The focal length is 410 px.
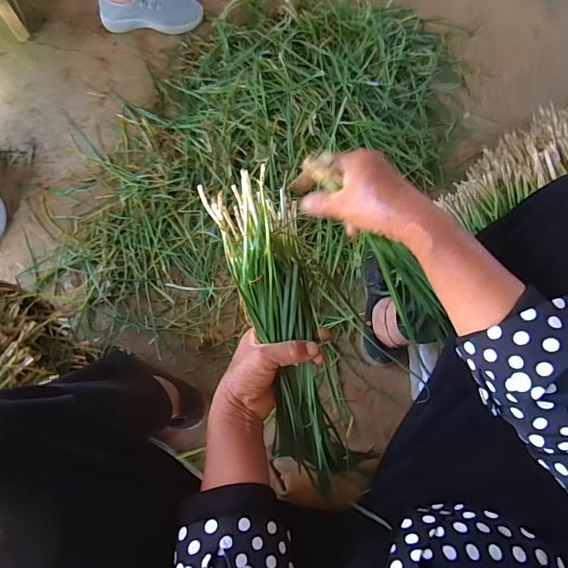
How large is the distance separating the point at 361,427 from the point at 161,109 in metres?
0.78

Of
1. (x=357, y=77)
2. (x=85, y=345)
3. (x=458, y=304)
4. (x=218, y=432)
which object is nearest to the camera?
(x=458, y=304)

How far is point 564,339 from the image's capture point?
0.935ft

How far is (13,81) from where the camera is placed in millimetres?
924

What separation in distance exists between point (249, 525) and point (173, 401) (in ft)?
1.14

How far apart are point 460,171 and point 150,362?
728 mm

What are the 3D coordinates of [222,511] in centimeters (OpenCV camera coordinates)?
(-5.1, 18.8, 33.6)

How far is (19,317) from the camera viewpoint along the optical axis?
1.966 ft

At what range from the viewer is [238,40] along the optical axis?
86.3cm

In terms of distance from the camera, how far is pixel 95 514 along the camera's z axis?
35.3cm

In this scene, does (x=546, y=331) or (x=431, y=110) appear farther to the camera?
(x=431, y=110)

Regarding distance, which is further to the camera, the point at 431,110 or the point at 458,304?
the point at 431,110

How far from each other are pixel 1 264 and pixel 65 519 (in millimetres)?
684

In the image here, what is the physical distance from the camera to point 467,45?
36.05 inches

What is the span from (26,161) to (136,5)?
410 mm

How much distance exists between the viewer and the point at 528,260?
1.336 ft

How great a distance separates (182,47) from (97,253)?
510 mm

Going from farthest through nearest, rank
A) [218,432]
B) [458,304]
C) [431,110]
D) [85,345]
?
[431,110] > [85,345] > [218,432] > [458,304]

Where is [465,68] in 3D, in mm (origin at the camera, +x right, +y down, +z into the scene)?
(401, -476, 898)

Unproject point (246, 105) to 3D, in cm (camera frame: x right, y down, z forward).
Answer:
(-7.3, -34.4, 78.4)

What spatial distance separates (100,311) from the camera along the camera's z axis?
0.79m

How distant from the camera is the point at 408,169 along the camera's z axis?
822 mm

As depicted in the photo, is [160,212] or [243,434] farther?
[160,212]
